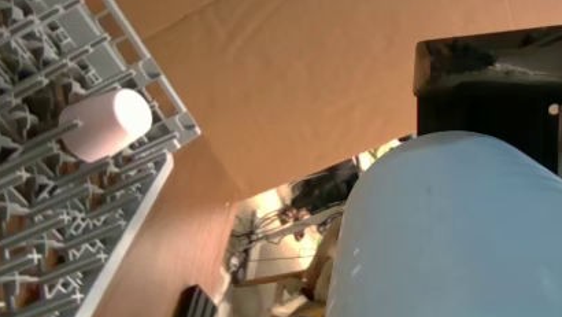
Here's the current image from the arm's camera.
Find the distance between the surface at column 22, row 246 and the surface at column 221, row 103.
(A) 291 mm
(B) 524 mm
B
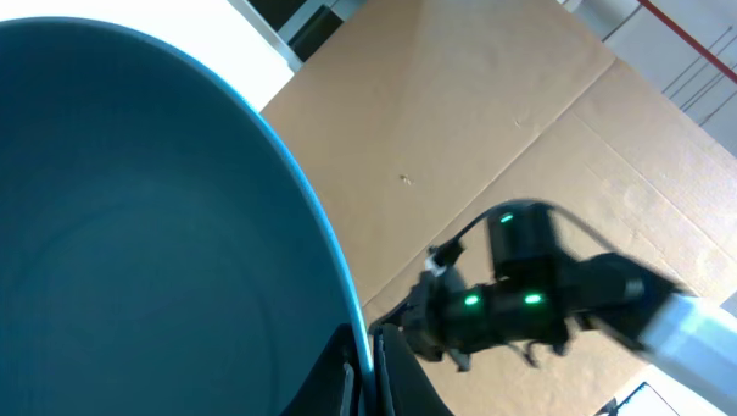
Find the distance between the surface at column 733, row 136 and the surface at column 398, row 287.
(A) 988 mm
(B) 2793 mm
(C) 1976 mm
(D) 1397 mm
B
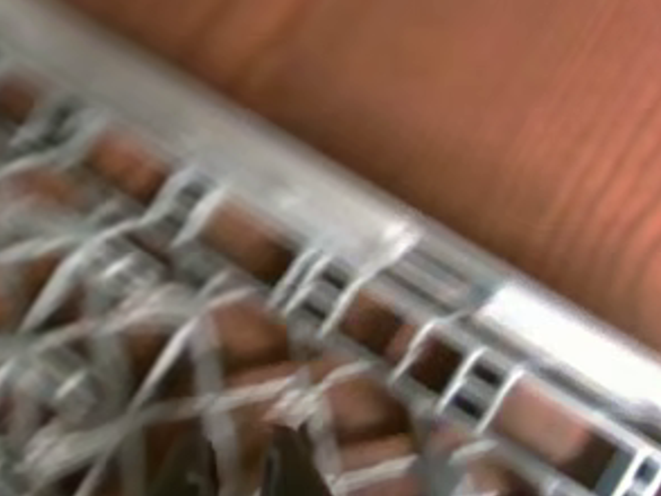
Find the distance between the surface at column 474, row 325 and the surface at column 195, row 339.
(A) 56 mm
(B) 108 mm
B
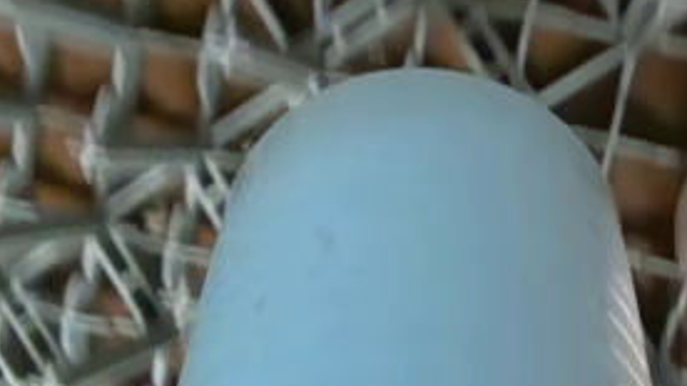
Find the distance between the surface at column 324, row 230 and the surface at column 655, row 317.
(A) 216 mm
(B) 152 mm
A
